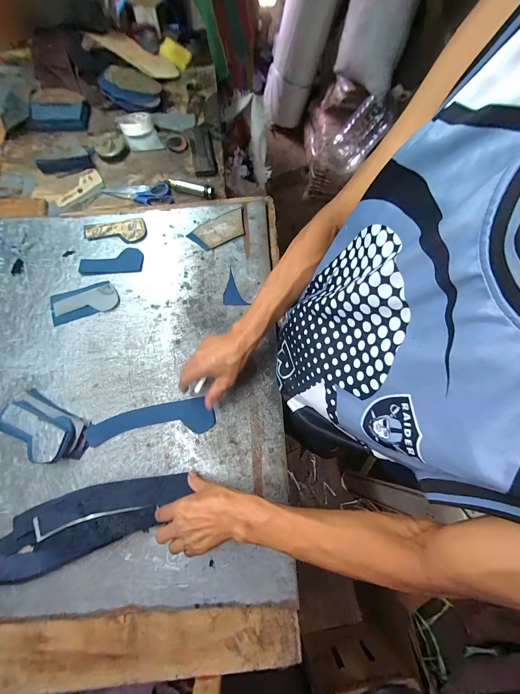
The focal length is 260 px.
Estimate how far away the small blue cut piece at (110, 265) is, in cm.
57.1
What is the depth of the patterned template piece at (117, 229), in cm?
59.1
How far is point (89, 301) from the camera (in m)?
0.547
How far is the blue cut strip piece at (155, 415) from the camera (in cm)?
48.7
